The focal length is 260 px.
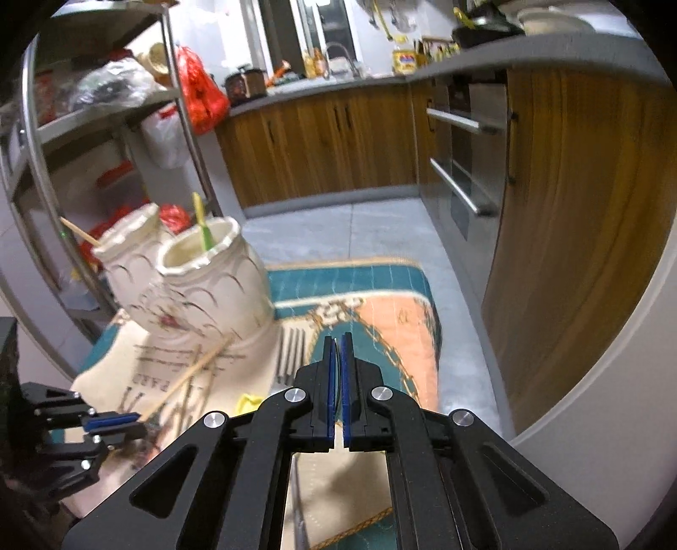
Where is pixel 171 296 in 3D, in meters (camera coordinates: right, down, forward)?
(-0.137, 0.013, 0.181)

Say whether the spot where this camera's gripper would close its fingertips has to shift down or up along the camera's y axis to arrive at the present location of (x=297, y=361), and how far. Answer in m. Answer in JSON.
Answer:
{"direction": "down", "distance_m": 0.030}

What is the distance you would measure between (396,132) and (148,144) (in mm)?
1264

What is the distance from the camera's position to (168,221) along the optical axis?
60.0 centimetres

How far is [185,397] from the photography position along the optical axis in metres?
0.186

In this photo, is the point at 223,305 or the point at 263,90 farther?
the point at 263,90

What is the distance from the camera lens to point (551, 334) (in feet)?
1.055

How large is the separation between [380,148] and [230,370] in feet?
4.851

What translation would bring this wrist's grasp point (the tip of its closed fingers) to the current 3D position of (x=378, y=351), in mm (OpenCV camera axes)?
(30, 19, 68)

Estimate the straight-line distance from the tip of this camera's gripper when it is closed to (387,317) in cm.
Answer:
10.0

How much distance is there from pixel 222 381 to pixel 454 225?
3.011 ft

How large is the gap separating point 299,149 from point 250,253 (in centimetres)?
142.2

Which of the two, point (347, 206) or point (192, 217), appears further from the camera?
point (347, 206)

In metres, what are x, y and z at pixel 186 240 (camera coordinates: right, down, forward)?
(-0.142, -0.037, 0.212)

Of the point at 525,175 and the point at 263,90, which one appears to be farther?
the point at 263,90

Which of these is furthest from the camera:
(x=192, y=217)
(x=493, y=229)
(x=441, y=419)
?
(x=192, y=217)

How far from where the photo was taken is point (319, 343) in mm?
216

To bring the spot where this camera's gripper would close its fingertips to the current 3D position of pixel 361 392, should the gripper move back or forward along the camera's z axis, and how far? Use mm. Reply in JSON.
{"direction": "back", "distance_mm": 45}

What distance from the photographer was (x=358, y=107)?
122.0 cm

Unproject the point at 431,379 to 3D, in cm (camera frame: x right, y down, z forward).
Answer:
(7.0, 7.5, 17.7)

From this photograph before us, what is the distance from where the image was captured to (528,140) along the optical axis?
12.27 inches

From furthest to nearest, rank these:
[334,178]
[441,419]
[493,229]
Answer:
[334,178] > [493,229] > [441,419]

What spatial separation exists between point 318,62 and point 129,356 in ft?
6.924

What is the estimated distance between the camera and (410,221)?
1359 millimetres

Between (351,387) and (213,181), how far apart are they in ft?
5.356

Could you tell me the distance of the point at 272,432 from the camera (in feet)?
0.202

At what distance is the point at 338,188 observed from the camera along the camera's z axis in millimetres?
1562
